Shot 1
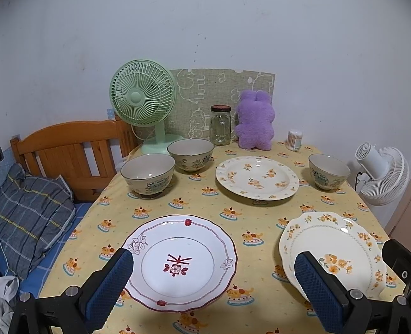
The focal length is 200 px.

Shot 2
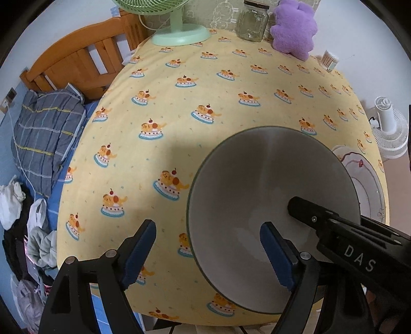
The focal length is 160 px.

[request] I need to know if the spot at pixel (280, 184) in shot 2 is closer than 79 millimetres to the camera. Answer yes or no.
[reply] no
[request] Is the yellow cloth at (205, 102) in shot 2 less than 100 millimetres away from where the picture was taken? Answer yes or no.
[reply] no
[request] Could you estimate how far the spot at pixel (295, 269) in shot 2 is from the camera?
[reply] The spot at pixel (295, 269) in shot 2 is at a depth of 62 millimetres.
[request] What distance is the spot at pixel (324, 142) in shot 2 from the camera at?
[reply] From where the picture was taken, the spot at pixel (324, 142) in shot 2 is about 221 millimetres away.
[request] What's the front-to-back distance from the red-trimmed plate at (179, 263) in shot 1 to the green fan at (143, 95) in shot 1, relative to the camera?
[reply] The green fan at (143, 95) in shot 1 sits deeper in the scene than the red-trimmed plate at (179, 263) in shot 1, by 233 millimetres.
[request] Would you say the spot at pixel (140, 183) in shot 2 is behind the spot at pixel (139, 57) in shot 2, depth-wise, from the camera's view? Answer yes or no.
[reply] no
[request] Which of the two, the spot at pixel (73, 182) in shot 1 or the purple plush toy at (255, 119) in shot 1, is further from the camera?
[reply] Comparing how far the spot at pixel (73, 182) in shot 1 and the purple plush toy at (255, 119) in shot 1 are from the camera, the farther is the spot at pixel (73, 182) in shot 1.
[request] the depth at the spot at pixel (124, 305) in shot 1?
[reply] Relative to the camera, the spot at pixel (124, 305) in shot 1 sits at a depth of 203 millimetres.
